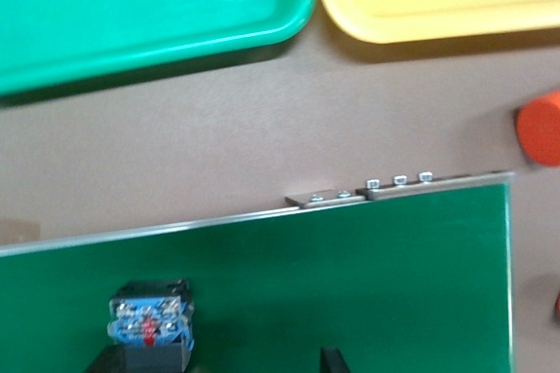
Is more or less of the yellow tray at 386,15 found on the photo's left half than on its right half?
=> less
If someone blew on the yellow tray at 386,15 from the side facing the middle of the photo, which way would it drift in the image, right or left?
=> right
